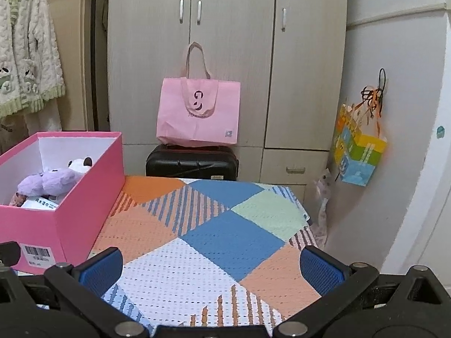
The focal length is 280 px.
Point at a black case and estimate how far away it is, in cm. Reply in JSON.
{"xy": [168, 161], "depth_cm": 102.7}
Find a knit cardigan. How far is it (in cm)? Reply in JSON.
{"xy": [7, 69], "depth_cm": 76.2}
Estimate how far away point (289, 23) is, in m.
0.984
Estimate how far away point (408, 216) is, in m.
0.666
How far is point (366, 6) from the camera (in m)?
0.835
